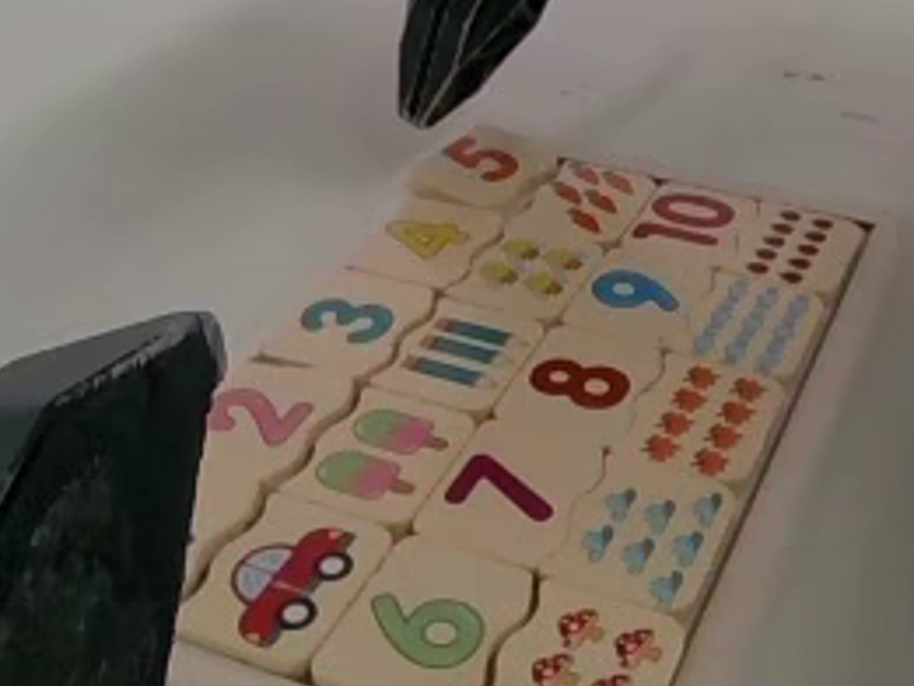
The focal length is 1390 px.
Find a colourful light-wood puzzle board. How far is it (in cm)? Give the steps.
Position in the image: (509, 470)
Edge pixels: (249, 361), (780, 551)
Apparent span = √((780 − 249)² + (551 − 361)²) = 564 px
Physical span ≈ 11.9 cm
Distance from the camera = focal length × physical span ÷ apparent span = 1390 × 11.9 ÷ 564 = 29.3 cm
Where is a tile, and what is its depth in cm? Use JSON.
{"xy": [407, 649], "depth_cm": 22.9}
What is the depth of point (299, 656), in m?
0.227
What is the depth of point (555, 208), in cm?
35.7
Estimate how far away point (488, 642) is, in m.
0.231
